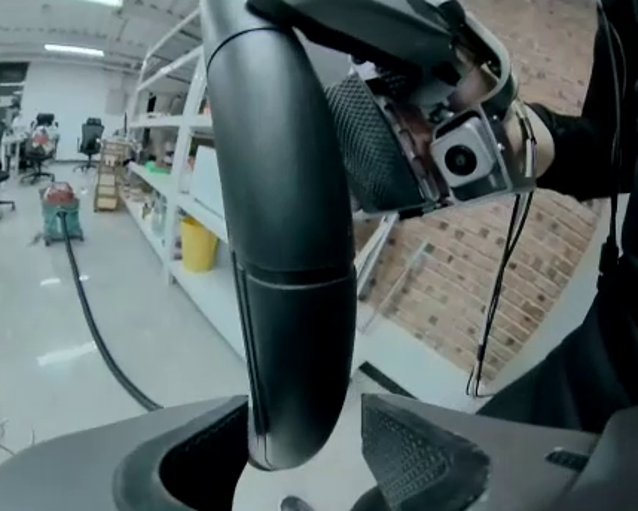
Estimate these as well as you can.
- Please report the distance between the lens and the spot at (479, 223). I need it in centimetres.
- ~91.6 centimetres.
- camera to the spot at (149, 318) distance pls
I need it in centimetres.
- ~99.8 centimetres.
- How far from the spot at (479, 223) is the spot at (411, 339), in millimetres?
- ~672 millimetres.
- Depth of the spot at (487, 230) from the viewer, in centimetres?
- ~89.9 centimetres.
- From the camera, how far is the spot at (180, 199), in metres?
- ~1.116 metres.
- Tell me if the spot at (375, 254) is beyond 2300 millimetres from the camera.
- No.
